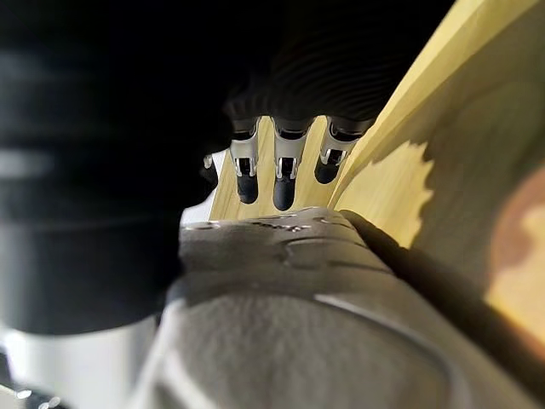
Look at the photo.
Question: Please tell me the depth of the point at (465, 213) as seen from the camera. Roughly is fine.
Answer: approx. 7 cm

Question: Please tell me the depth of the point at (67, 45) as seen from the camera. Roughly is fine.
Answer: approx. 3 cm

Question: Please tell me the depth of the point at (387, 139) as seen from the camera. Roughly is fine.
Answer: approx. 11 cm

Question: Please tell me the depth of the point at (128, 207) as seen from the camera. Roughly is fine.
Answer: approx. 5 cm

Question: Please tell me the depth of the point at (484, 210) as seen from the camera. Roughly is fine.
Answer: approx. 6 cm

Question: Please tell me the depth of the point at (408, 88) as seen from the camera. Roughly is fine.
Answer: approx. 10 cm

